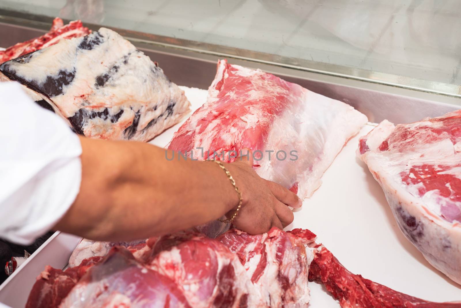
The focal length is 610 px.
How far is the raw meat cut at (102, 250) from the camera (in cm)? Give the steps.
Edge pixels: (67, 266), (146, 240)
True size ≈ 12.2 cm
Size in the image = √((146 − 67)² + (266 − 240)²) = 83 px
Depth = focal length × true size ÷ size in the image = 610 × 12.2 ÷ 83 = 89.7 cm
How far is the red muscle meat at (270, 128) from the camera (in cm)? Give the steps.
Edge pixels: (168, 148), (367, 120)
True size ≈ 33.5 cm
Size in the image = √((367 − 168)² + (148 − 120)²) = 201 px
Depth = focal length × true size ÷ size in the image = 610 × 33.5 ÷ 201 = 101.7 cm
